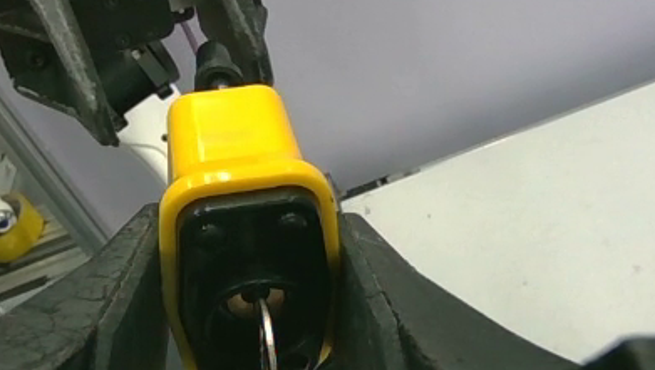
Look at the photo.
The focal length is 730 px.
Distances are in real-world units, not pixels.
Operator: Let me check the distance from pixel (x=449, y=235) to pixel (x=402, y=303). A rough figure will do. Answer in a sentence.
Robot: From pixel (x=449, y=235) to pixel (x=402, y=303) it is 70 cm.
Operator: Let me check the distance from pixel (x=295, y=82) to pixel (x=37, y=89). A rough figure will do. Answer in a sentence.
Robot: From pixel (x=295, y=82) to pixel (x=37, y=89) it is 60 cm.
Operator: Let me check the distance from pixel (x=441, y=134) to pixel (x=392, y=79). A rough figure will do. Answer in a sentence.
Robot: From pixel (x=441, y=134) to pixel (x=392, y=79) it is 11 cm.
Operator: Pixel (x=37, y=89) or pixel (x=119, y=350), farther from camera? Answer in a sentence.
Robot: As for pixel (x=37, y=89) and pixel (x=119, y=350), the farther away is pixel (x=37, y=89).
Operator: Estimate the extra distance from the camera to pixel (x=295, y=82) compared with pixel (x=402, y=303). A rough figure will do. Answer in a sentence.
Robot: From the camera, pixel (x=295, y=82) is more distant than pixel (x=402, y=303) by 72 cm.
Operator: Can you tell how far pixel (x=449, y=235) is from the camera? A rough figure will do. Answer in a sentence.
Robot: Relative to the camera, pixel (x=449, y=235) sits at a depth of 79 cm.
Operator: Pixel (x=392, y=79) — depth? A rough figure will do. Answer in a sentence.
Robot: The depth of pixel (x=392, y=79) is 83 cm.
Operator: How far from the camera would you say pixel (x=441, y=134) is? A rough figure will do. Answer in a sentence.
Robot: Relative to the camera, pixel (x=441, y=134) sits at a depth of 90 cm.
